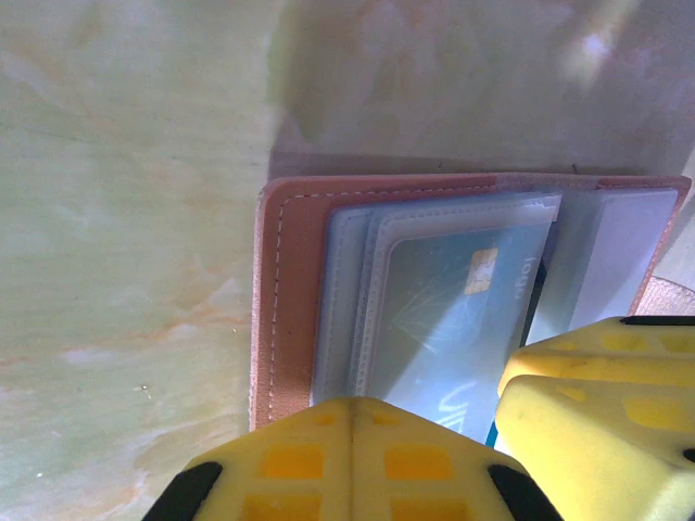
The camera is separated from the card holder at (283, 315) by 80 mm.
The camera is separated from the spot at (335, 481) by 60 mm.
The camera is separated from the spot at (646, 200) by 126 mm.
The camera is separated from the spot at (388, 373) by 94 mm.
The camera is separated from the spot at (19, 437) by 68 mm.
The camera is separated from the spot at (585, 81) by 111 mm.
